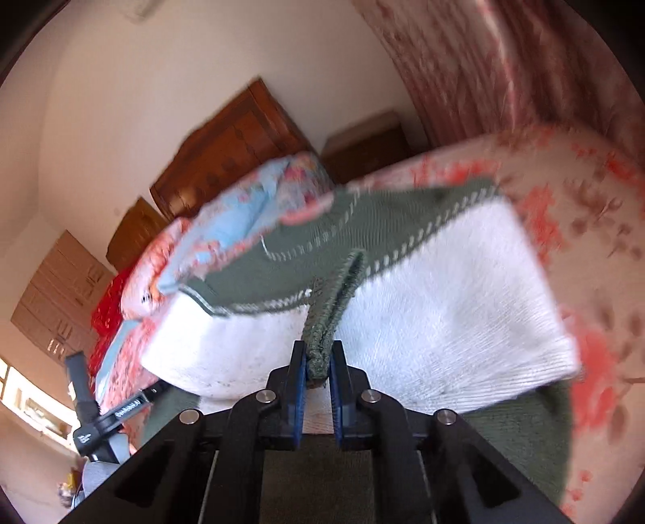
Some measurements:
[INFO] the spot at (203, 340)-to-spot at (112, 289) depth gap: 166.4 cm
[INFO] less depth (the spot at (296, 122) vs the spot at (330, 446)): the spot at (330, 446)
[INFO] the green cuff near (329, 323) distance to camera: 12.9 cm
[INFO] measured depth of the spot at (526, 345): 8.0 cm
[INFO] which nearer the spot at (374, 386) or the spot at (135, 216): the spot at (374, 386)
